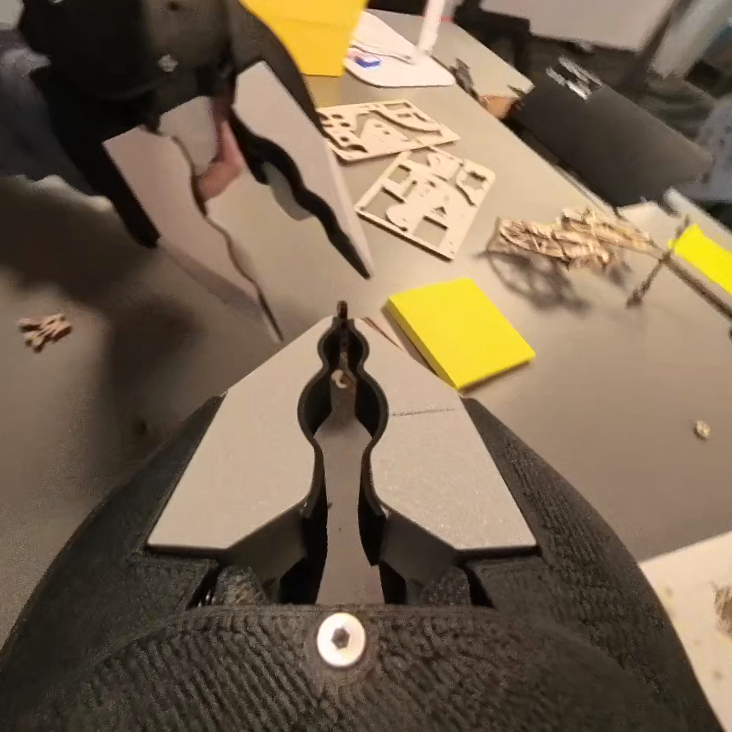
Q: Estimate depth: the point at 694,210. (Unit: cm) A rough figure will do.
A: 52 centimetres.
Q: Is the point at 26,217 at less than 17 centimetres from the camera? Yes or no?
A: No.
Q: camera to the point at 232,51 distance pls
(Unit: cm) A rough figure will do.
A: 16 centimetres.
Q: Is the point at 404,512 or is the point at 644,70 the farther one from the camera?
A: The point at 644,70.
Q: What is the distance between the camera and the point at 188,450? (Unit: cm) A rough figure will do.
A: 8 centimetres.
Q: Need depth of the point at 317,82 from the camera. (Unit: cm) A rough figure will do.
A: 45 centimetres.
